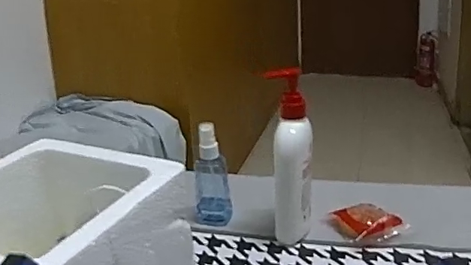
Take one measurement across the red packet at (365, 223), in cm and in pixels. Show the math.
Actual size ≈ 7.1 cm
Endpoints: (339, 230), (397, 215)
Size in the image = sqrt((397 - 339)^2 + (230 - 215)^2) = 60 px
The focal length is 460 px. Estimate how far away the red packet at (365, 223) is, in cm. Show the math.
Depth = focal length * actual size / size in the image = 460 * 7.1 / 60 = 54.4 cm
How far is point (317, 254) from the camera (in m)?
0.501
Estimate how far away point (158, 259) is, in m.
0.339
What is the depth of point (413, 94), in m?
3.427
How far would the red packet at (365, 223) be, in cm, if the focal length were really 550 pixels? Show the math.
Depth = focal length * actual size / size in the image = 550 * 7.1 / 60 = 65.1 cm
